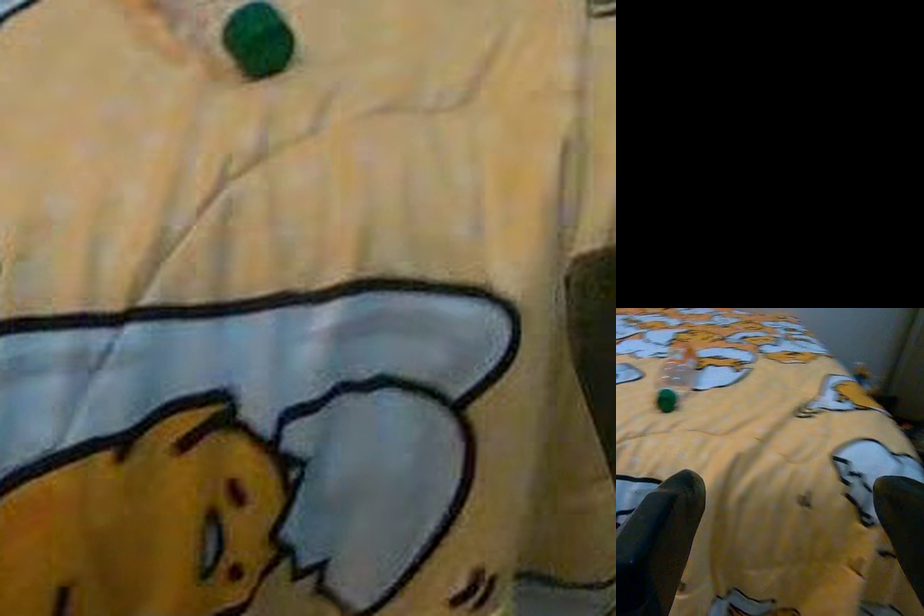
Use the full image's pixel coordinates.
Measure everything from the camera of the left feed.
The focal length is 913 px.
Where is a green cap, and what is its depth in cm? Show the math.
Position in the image: (255, 42)
Endpoints: (233, 57), (286, 22)
Apparent span = sqrt((286 - 233)^2 + (57 - 22)^2) = 64 px
Physical span ≈ 2.7 cm
Depth = focal length * physical span / apparent span = 913 * 2.7 / 64 = 38.5 cm
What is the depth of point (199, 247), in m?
0.32
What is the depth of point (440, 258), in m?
0.34
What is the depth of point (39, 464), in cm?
29.1
